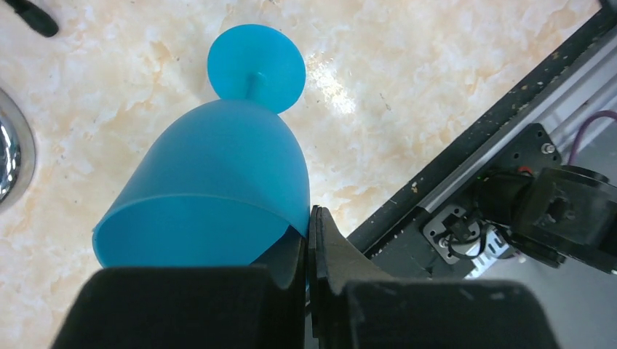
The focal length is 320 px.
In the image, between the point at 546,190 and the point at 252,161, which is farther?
the point at 546,190

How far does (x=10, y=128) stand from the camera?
0.276 meters

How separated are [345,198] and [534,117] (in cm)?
25.9

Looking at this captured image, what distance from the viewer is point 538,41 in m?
0.371

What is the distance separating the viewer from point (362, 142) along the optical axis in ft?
1.161

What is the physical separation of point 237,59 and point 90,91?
0.170 m

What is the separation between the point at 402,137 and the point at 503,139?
0.133 metres

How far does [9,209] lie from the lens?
29.9 centimetres

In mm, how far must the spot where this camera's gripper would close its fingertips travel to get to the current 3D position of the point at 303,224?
34

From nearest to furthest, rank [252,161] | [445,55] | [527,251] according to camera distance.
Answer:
[252,161] < [527,251] < [445,55]

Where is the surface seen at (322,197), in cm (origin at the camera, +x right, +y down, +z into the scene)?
(1.0, 2.6, 35.7)

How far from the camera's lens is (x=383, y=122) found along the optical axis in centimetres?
35.4

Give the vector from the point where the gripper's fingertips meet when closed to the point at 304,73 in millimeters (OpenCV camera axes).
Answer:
(-7, -94, 81)

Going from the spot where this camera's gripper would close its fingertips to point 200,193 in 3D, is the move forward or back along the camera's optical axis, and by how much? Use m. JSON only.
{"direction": "back", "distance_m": 0.054}

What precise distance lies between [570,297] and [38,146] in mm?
680

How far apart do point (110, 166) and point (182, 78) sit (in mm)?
113

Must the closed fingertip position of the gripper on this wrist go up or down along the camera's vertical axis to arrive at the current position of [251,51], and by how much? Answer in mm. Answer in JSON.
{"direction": "up", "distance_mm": 106}

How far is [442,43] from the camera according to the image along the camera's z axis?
35.0 cm

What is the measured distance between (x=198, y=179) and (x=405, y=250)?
1.110 feet

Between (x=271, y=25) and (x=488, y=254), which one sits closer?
(x=271, y=25)

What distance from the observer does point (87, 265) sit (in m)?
0.322

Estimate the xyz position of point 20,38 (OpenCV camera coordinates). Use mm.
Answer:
(-259, -120, 276)

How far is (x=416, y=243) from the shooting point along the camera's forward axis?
0.389 m

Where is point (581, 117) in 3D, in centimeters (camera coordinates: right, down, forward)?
(34.5, -7.4, 40.0)

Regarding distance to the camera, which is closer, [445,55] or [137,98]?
[137,98]

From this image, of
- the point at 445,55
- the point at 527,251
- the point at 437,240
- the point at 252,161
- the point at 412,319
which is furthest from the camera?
the point at 437,240

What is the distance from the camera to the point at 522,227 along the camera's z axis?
0.918ft
